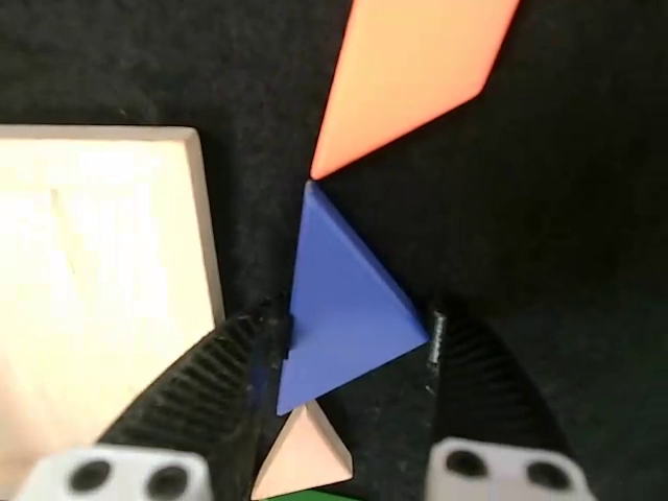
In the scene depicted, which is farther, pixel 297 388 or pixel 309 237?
pixel 297 388

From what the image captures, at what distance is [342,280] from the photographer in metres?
0.12

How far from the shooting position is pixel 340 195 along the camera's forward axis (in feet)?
0.37

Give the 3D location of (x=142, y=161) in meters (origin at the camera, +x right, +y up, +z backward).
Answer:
(-0.040, 0.018, -0.103)

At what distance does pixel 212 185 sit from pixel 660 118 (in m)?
0.10

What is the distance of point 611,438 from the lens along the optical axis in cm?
16.1

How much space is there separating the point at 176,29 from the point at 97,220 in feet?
0.16

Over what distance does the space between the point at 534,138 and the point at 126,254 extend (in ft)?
0.33

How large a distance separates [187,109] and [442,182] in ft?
0.20

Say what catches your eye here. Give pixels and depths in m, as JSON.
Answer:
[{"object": "orange parallelogram", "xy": [418, 73], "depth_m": 0.091}, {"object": "small pale triangle", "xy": [303, 459], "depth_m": 0.152}, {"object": "blue triangle", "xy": [344, 297], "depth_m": 0.121}, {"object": "tray", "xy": [204, 230], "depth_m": 0.114}]

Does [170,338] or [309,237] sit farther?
[170,338]

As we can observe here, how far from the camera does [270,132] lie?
0.351ft

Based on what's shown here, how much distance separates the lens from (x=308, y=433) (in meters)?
0.15

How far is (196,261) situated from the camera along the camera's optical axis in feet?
0.38

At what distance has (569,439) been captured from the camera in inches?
6.30

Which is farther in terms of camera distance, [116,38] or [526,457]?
[116,38]

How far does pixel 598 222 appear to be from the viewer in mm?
115

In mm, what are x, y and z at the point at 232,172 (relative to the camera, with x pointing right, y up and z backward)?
(-23, 17, -112)
